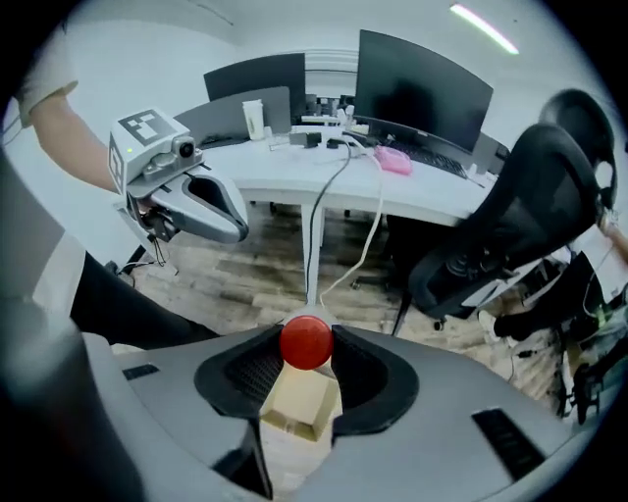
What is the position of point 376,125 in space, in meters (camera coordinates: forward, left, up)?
(0.534, -0.300, 0.592)

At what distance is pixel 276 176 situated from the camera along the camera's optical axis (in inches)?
11.72

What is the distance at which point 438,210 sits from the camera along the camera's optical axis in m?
0.27

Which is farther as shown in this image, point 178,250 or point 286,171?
point 178,250

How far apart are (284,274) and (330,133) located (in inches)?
36.98

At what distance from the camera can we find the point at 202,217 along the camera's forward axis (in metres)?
0.12

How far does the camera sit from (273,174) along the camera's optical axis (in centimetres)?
30.9

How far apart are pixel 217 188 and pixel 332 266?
0.96 m

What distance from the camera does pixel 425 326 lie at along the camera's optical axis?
749mm

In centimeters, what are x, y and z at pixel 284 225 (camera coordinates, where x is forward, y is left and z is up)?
(132.1, 25.3, 24.3)

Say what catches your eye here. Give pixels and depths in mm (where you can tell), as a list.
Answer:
- red cap (305, 340): 95 mm
- box (299, 402)

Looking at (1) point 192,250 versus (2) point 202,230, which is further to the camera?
(1) point 192,250

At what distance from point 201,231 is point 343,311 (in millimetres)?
871

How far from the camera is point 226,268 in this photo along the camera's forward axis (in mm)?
1028

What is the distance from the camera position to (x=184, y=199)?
11.8cm

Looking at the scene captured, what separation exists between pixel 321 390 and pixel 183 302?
1.05m

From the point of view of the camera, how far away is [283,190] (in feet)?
1.02

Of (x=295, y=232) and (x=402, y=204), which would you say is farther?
(x=295, y=232)
